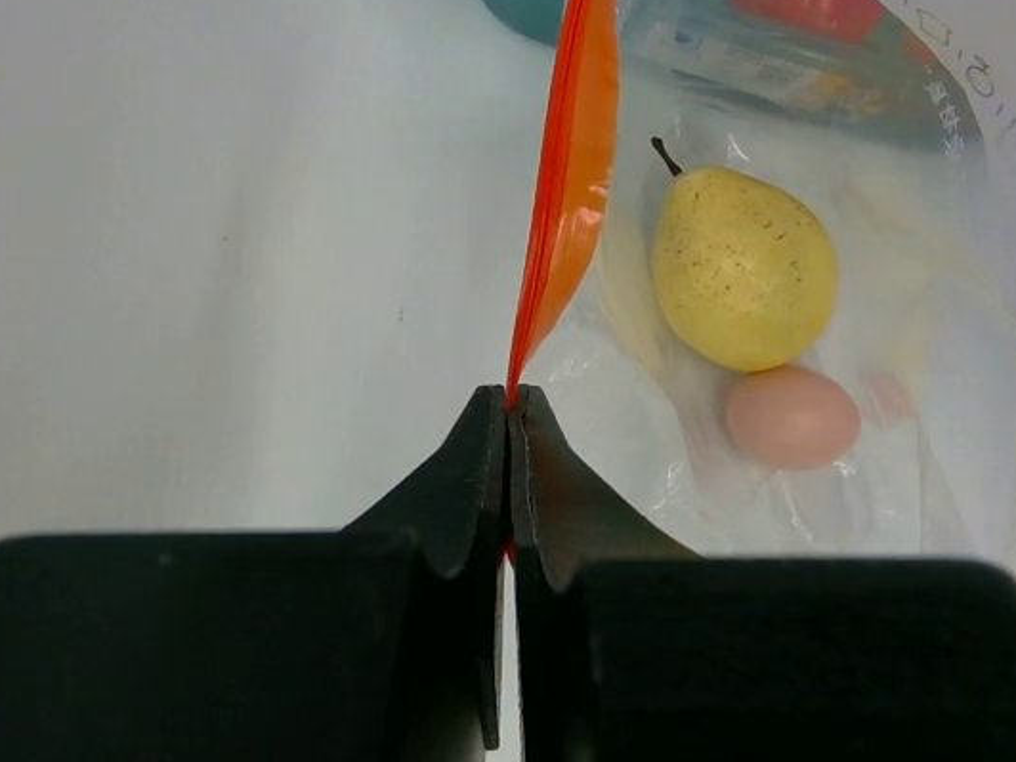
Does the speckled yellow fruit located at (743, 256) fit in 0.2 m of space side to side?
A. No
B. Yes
B.

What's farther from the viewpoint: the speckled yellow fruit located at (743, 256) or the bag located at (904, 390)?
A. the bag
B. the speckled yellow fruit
A.

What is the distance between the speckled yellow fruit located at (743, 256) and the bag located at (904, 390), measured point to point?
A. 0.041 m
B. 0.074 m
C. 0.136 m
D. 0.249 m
C.

